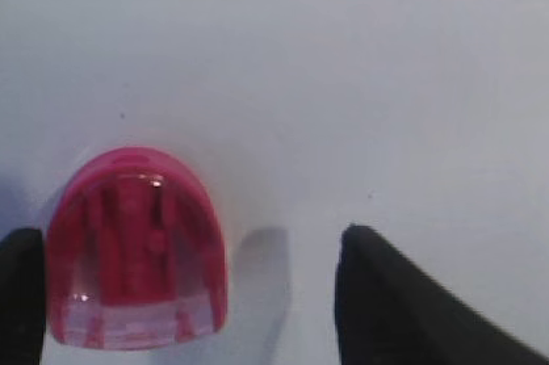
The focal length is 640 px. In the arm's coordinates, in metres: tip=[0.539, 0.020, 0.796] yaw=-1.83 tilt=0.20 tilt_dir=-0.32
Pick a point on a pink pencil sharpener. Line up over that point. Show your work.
Pink pencil sharpener: at (135, 250)
Spot straight below the gripper: (190, 253)
Gap right in the image ≈ -0.011 m
Gap up in the image ≈ 0.001 m
Image right, in the arm's axes = (cos(yaw), sin(yaw)) = (cos(-1.83), sin(-1.83)) = (-0.256, -0.967)
Image up, in the arm's axes = (-sin(yaw), cos(yaw)) = (0.967, -0.256)
Move = gap right · image right + gap up · image up = -0.011 · (-0.256, -0.967) + 0.001 · (0.967, -0.256) = (0.004, 0.010) m
New position = tip + move = (0.539, 0.020) + (0.004, 0.010) = (0.543, 0.030) m
Length of the move = √(0.004² + 0.010²) = 0.011 m
Lined up to begin with (within 0.02 m)? 0.011 < 0.02, so yes
